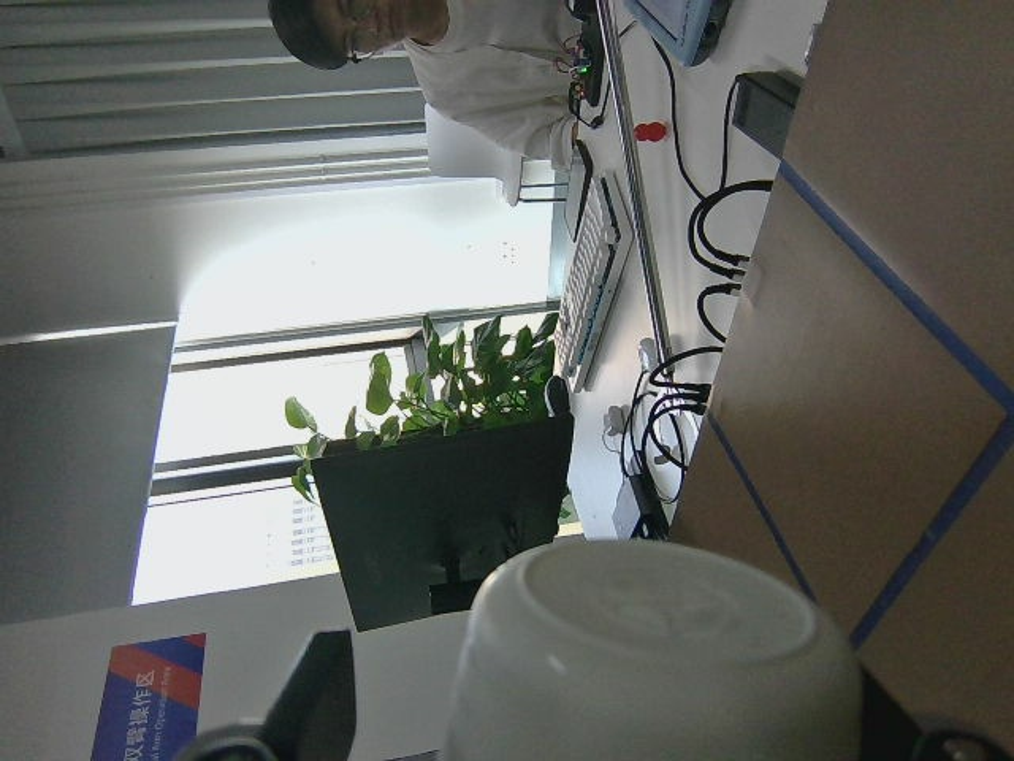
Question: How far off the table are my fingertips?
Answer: approximately 25.1 centimeters

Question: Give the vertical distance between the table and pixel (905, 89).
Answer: approximately 0.0 centimeters

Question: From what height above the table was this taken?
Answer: approximately 28.1 centimeters

